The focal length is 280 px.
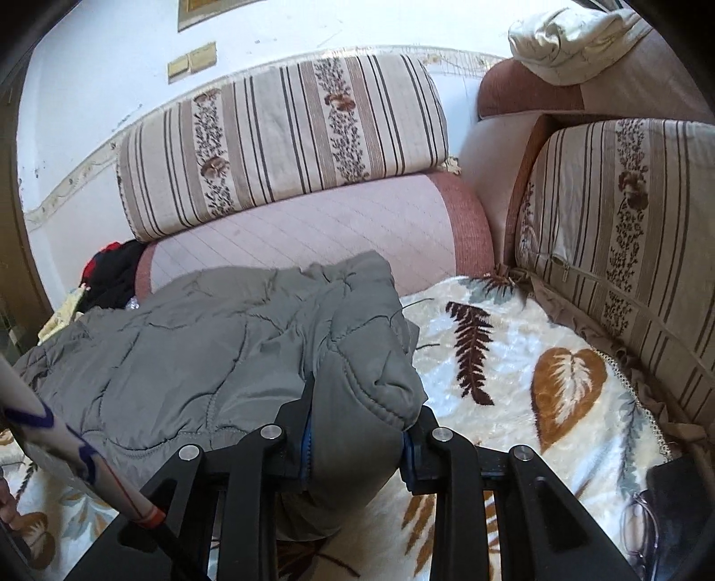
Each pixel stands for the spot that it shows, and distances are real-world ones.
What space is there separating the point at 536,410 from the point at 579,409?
54 millimetres

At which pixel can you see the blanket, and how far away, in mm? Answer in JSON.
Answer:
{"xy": [514, 356], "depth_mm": 295}

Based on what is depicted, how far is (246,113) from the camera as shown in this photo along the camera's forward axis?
429 millimetres

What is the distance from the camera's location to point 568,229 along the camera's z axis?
322 mm

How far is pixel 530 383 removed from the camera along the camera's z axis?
25.5 cm

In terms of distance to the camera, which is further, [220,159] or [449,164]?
[449,164]

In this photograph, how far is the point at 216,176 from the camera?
1.506 ft

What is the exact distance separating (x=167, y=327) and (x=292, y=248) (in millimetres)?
300

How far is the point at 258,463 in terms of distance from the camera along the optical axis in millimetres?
58

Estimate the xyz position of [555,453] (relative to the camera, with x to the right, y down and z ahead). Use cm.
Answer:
(18.7, 13.4, 17.6)

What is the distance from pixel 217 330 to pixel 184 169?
46.3cm

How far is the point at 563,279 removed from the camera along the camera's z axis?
34.5cm

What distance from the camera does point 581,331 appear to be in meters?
0.29

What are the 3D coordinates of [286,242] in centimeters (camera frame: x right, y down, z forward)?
(-11.9, -11.7, 47.1)

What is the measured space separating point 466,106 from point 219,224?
72.4cm

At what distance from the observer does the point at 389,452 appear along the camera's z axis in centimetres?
7.4

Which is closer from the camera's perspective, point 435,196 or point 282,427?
point 282,427

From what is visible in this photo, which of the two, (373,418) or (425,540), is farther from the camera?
(425,540)
